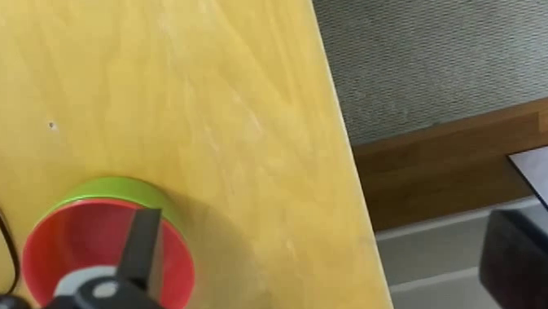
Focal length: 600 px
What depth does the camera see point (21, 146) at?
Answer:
40.9 cm
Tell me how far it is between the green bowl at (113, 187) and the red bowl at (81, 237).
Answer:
6.7 cm
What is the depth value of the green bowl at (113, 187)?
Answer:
40.3 cm
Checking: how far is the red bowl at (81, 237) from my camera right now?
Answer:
44.2 cm
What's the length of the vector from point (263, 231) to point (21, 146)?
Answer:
18.9 cm
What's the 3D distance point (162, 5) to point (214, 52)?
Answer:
4.5 cm
